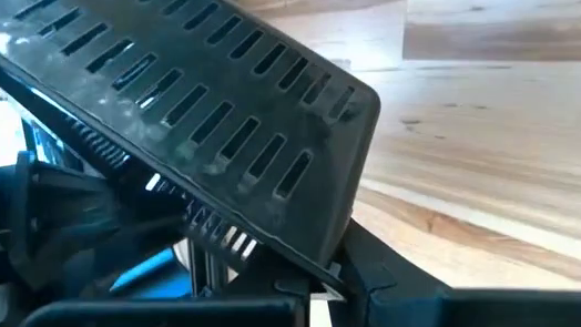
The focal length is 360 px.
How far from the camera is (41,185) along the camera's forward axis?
158mm

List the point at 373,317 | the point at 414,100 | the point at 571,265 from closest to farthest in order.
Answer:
the point at 373,317 < the point at 571,265 < the point at 414,100

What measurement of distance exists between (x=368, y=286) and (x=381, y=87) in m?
0.19

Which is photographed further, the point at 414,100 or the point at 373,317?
the point at 414,100

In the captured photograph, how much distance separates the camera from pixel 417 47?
20.9 centimetres

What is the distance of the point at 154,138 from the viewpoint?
0.08 meters

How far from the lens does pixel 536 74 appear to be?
0.17 meters

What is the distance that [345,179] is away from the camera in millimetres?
87

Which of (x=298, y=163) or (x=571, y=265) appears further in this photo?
(x=571, y=265)

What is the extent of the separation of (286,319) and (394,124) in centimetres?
21.1

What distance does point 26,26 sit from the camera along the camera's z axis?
8.5cm

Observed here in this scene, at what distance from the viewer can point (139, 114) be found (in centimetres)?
8.2

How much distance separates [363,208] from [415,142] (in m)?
0.07

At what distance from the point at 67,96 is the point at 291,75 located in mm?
55

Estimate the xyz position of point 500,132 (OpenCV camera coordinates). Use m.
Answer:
(0.106, -0.016, 0.184)

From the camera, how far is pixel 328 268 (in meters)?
0.07

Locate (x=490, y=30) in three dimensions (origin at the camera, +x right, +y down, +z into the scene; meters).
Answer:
(0.099, -0.066, 0.178)

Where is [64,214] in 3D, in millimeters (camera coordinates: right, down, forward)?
(-106, 24, 165)

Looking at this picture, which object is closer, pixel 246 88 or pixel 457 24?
pixel 246 88

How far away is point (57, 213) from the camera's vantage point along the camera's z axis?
164mm

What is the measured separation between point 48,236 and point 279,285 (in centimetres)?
14.7

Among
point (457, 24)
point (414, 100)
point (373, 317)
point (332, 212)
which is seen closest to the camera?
point (373, 317)

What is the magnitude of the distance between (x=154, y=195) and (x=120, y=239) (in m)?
0.03
